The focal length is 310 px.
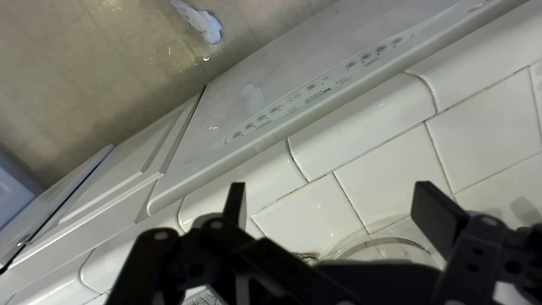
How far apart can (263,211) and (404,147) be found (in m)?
0.175

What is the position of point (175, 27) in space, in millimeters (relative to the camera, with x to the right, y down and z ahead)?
(-345, -452, 1099)

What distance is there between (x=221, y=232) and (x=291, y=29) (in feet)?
3.704

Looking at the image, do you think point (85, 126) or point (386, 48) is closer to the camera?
point (386, 48)

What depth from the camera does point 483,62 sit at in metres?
0.305

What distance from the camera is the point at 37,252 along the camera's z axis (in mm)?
599

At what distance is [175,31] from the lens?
1106mm

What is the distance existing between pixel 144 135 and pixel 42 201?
392mm

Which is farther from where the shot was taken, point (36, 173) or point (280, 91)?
point (36, 173)

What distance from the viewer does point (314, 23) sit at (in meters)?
0.964

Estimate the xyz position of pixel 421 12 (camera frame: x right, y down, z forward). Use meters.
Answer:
(0.229, -0.221, 0.483)

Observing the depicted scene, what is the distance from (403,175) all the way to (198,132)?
16.02 inches

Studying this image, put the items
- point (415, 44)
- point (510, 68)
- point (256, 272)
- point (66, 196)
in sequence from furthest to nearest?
point (66, 196) → point (415, 44) → point (510, 68) → point (256, 272)

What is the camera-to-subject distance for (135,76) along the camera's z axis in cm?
116.3

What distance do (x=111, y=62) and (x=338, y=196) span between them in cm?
109.1

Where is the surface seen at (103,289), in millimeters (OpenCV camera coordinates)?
(-218, 172, 400)

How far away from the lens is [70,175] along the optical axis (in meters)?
1.116

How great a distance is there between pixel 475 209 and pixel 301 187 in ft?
0.744

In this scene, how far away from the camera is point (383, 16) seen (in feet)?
1.937

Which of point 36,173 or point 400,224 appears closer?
point 400,224

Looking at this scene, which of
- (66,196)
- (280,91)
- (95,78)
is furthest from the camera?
(95,78)

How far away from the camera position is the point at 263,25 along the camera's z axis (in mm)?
1115

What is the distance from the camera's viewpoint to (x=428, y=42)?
1.201ft
